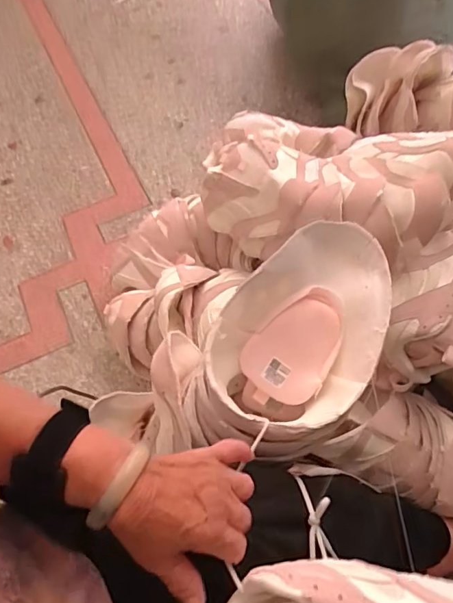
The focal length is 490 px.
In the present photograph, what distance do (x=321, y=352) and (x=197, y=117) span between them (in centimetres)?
87.0

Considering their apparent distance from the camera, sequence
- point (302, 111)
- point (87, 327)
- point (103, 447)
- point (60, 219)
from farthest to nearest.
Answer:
point (302, 111), point (60, 219), point (87, 327), point (103, 447)

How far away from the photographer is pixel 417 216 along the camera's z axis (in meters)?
0.588

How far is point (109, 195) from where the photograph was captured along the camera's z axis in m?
1.084

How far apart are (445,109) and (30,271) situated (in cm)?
79.3

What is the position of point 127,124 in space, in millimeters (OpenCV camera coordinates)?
(-228, -402, 1181)

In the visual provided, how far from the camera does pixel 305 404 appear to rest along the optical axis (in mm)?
494

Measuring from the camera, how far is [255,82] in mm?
1224

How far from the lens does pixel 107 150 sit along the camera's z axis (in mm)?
1146

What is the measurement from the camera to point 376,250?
507 mm

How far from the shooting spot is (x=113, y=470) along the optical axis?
12.47 inches

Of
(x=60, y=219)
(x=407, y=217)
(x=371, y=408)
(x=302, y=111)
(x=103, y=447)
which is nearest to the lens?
(x=103, y=447)

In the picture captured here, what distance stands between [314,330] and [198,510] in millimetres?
240

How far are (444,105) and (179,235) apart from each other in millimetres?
454

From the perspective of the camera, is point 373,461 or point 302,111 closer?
point 373,461

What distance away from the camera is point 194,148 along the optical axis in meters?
1.131

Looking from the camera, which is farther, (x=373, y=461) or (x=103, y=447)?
(x=373, y=461)

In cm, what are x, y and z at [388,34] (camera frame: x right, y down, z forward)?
(30.7, -49.6, 95.9)

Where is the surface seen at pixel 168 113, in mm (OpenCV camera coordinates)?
(-132, -428, 1177)

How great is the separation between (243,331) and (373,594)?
263 mm

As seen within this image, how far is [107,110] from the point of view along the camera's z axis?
1209 millimetres

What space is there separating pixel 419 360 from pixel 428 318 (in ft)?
0.206

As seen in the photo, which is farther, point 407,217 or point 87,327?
point 87,327
